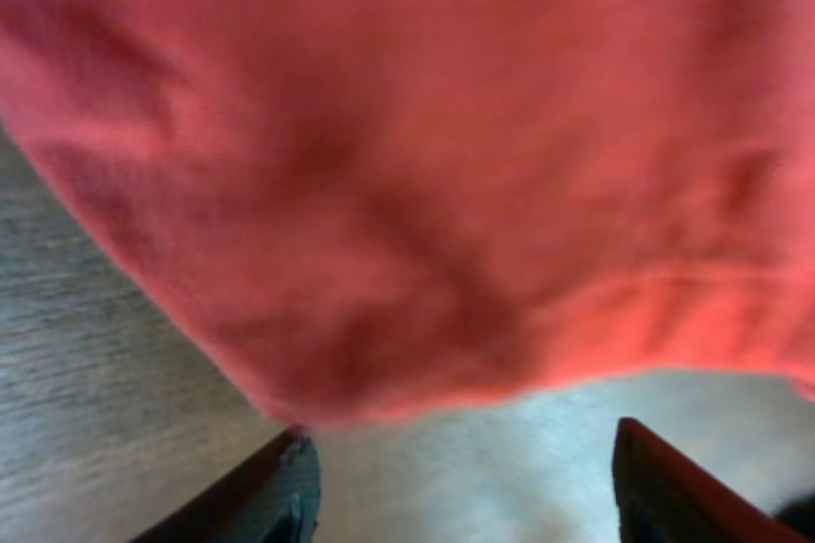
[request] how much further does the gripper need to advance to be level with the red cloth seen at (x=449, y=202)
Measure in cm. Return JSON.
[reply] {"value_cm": 3.0}
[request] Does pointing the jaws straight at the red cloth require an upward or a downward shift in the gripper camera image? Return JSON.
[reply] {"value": "up"}
